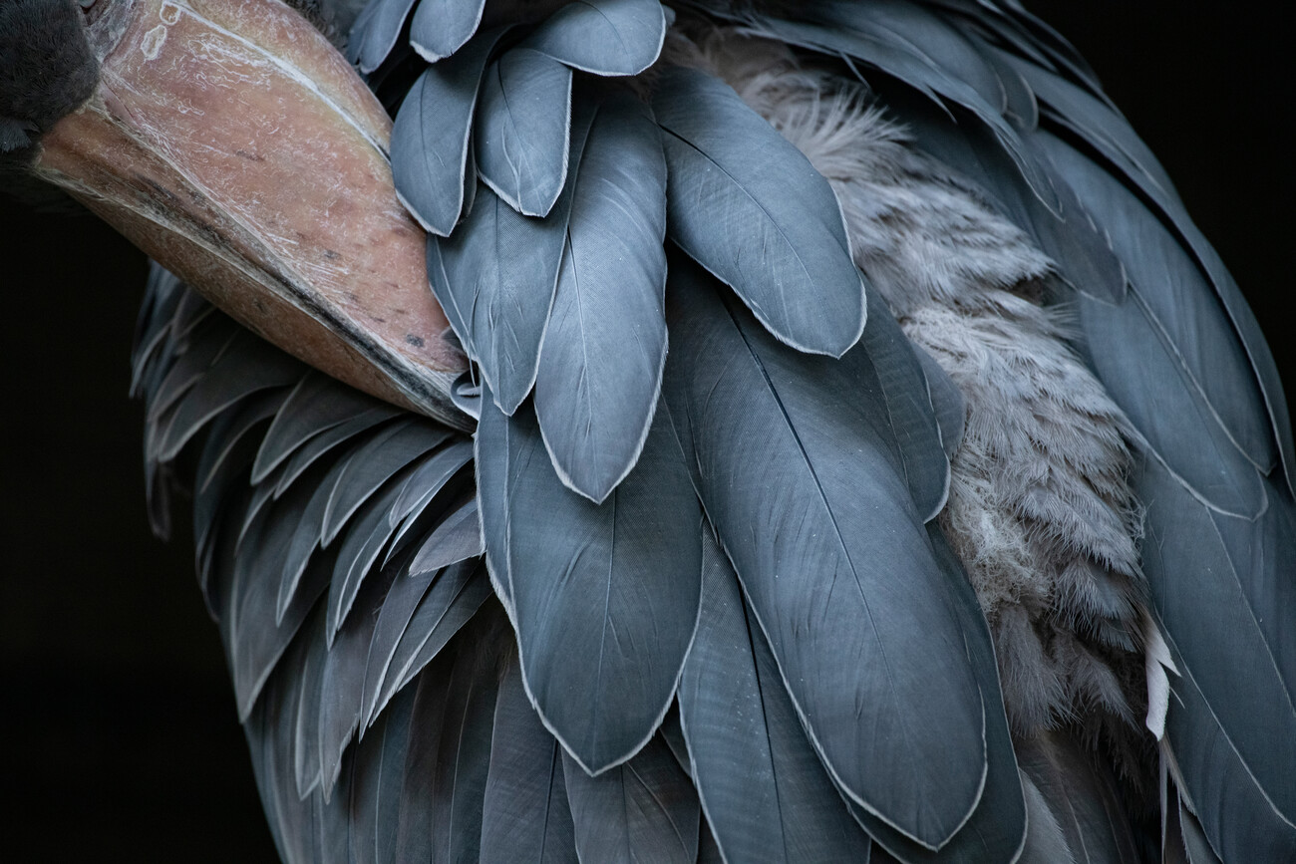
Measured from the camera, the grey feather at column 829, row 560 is 62.5 cm away.
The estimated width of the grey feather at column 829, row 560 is 6.4 cm.
